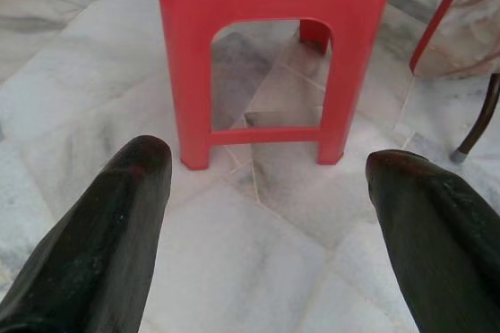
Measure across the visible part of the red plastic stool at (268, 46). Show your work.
Actual size ≈ 26.4 cm
Opposite edges: (167, 46), (372, 46)
Size in pixels = 372 - 167 = 205 px
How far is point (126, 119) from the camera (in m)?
0.808
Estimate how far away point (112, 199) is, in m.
0.067
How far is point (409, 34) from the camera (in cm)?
90.2
